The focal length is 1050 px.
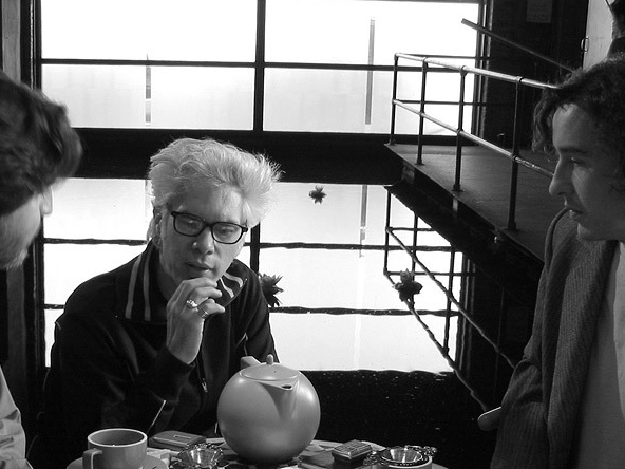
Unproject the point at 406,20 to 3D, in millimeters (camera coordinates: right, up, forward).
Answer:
(903, 2048, 10268)

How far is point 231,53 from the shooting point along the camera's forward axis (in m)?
10.1

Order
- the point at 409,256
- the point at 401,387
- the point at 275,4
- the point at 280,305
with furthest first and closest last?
the point at 275,4 > the point at 409,256 > the point at 280,305 > the point at 401,387

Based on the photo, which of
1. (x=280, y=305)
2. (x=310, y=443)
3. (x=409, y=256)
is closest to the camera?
(x=310, y=443)

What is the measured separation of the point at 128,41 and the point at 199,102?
877 millimetres

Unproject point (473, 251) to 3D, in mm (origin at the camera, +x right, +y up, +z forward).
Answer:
(770, -85, 5062)

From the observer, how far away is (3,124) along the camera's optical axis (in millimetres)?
1381

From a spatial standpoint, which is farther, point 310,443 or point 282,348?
point 282,348

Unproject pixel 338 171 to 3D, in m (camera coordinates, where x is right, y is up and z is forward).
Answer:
(0.22, 0.54, 9.11)

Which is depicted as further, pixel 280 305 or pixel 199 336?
pixel 280 305

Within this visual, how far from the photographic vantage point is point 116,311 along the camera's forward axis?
217 cm

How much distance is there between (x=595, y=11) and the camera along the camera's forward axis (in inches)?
373

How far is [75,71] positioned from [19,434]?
8.60 metres

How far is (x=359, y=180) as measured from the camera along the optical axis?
8.75 m

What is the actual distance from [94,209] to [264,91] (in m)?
3.76

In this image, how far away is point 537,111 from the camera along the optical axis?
194 cm

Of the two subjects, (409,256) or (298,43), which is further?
(298,43)

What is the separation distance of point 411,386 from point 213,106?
7024 mm

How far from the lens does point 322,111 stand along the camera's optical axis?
408 inches

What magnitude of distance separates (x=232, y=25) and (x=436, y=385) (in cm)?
709

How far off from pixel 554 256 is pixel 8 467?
1045mm

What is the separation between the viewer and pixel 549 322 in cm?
190

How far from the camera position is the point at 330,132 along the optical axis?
33.2 feet
